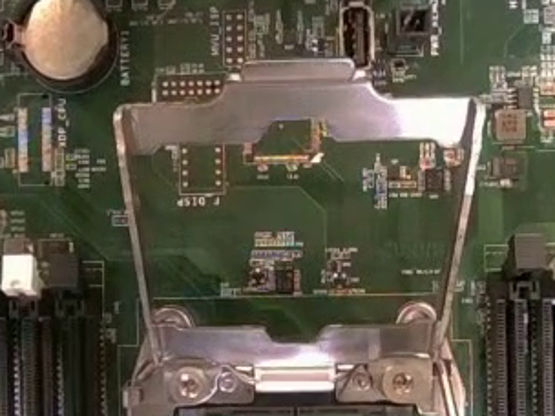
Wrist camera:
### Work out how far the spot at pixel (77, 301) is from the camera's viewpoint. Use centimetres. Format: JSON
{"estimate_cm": 15.2}

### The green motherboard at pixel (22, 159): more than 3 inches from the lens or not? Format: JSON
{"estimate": true}

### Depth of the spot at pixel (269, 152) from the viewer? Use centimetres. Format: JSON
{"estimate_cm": 16.7}

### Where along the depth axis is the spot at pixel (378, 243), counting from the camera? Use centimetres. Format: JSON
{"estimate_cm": 16.4}

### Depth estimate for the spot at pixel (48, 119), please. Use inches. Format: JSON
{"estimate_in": 6.6}

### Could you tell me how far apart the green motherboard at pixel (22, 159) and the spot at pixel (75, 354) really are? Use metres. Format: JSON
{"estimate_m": 0.047}

